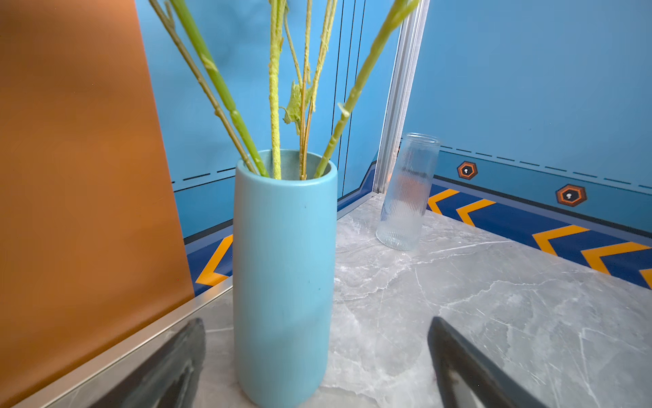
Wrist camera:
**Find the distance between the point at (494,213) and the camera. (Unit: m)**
0.586 m.

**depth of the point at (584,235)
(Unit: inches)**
19.4 in.

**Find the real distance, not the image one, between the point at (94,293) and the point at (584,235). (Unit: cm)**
85.4 cm.

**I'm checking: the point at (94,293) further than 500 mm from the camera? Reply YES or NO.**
NO.

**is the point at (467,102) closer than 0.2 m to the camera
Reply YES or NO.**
NO.

